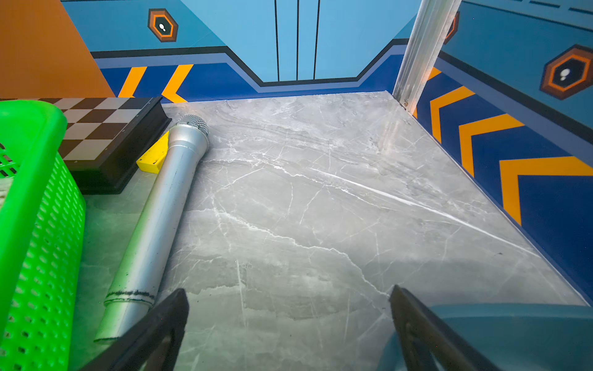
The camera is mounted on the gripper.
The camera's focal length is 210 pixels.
Question: Depth order question: does the point at <352, 212> come after the point at <507, 165> going away from the camera? Return JSON.
Answer: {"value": false}

Question: the point at <309, 237> vs the point at <216, 327>, which is further away
Return JSON.
Answer: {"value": "point at <309, 237>"}

Question: From where this photo was taken, how far away is the point at <384, 158>? Report lengths in centimeters. No need to be exact. Return JSON.
Answer: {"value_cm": 29}

Question: Which one's nearer, the point at <112, 267> or the point at <157, 78>? Return JSON.
Answer: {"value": "point at <112, 267>"}

Question: What is the distance between the point at <309, 237> and the point at <157, 78>, measured point to point? Report lengths in centimeters. No need to be exact. Return JSON.
Answer: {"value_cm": 40}

